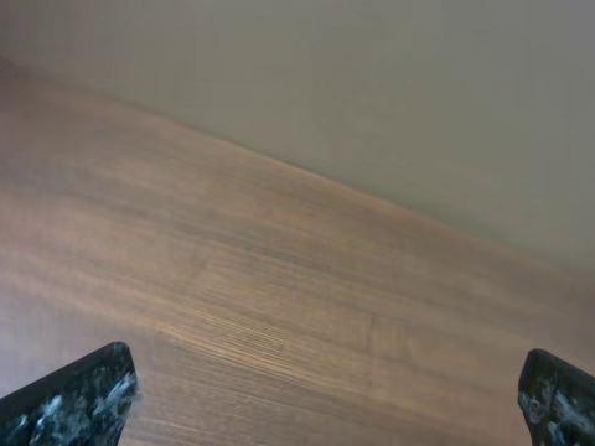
Question: Q: distance between the point at x=585, y=345 and the plain beige wall near x=456, y=100?
[1] 176 mm [2] 362 mm
Answer: 2

Question: I need to know if the plain beige wall near x=456, y=100 is closer than 1000 mm to the camera.
[1] No [2] Yes
Answer: 2

Question: Along the viewing direction, how far away is the point at x=585, y=345?
[1] 462 mm [2] 216 mm [3] 987 mm
Answer: 1

Question: need distance the point at x=217, y=165 to the point at x=87, y=133
[1] 158 mm [2] 106 mm
Answer: 1

Question: Give me the direct distance from the point at x=11, y=52 to the point at x=563, y=425.
[1] 421 mm [2] 759 mm [3] 234 mm
Answer: 2

